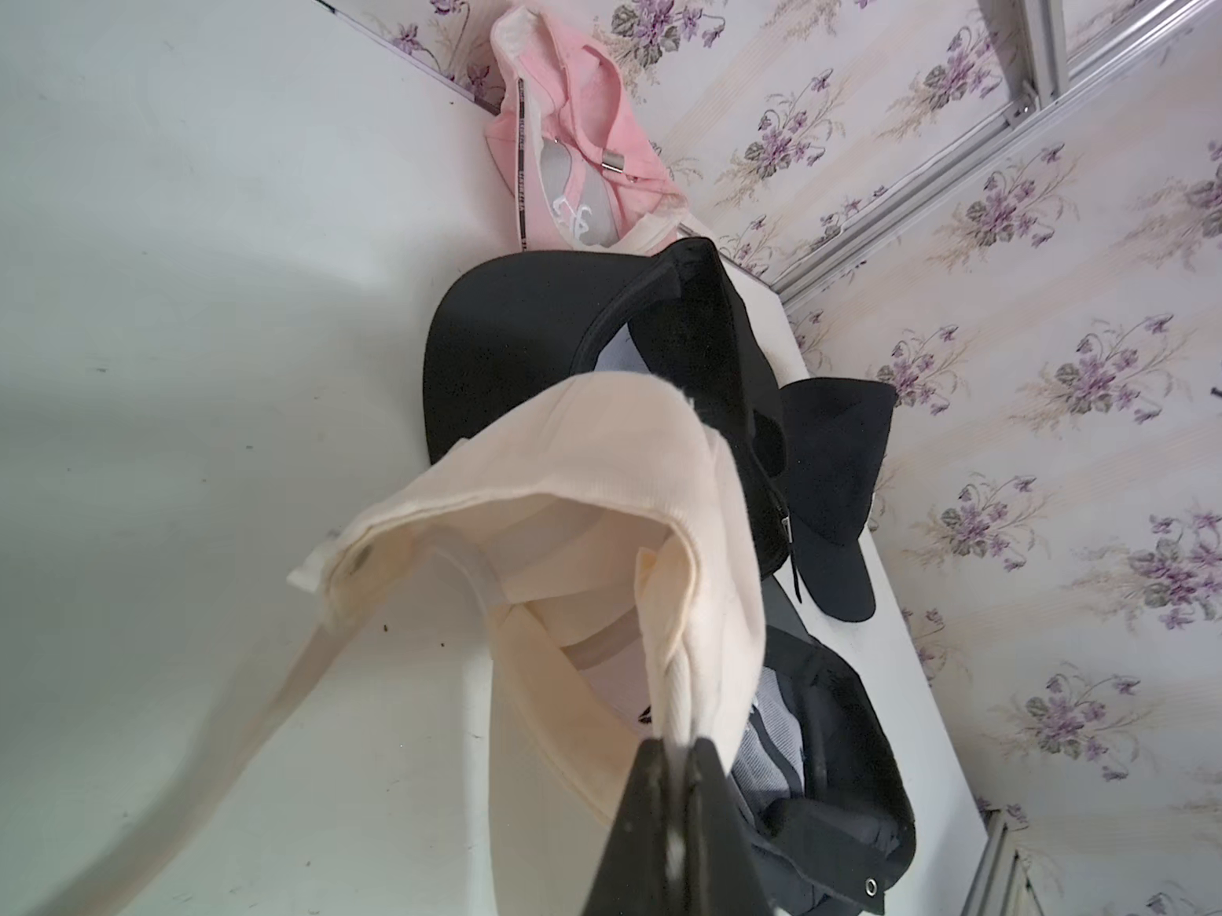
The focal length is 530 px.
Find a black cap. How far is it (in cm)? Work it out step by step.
Pixel: (838, 414)
Opposite edges: (817, 604), (840, 378)
Size in pixels = √((840 - 817)² + (604 - 378)²) = 227 px
Physical size ≈ 21.2 cm
Depth = focal length × physical size / size in pixels = 530 × 21.2 / 227 = 49.5 cm
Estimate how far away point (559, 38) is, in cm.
41.7
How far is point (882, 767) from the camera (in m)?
0.38
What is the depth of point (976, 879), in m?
0.55
